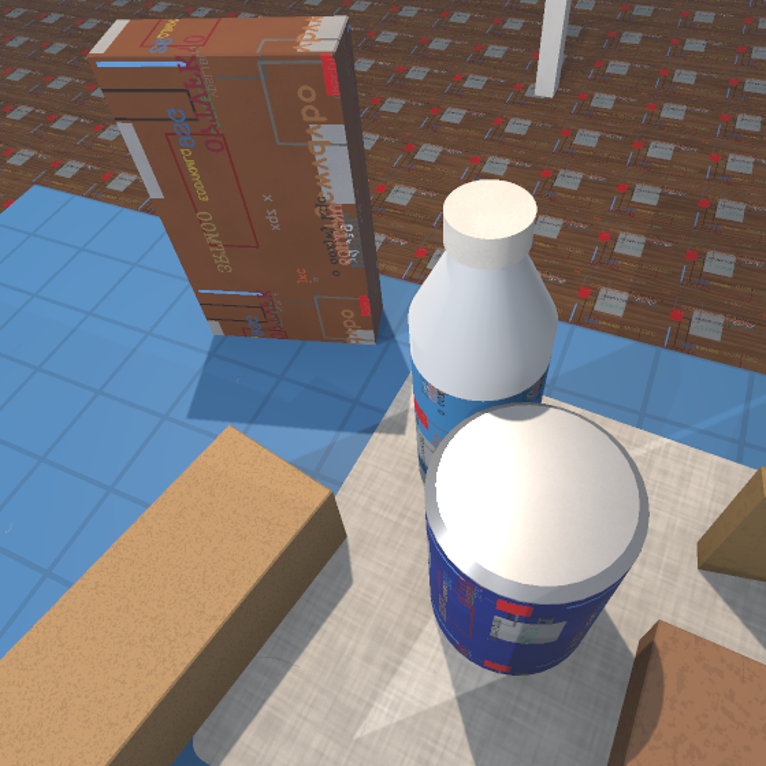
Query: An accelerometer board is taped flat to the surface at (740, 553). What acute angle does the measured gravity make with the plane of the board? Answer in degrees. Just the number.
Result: 0
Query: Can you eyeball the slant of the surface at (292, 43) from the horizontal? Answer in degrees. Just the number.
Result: 0
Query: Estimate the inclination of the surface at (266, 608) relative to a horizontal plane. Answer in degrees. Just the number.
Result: 90
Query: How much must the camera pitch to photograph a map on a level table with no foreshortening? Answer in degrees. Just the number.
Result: 37
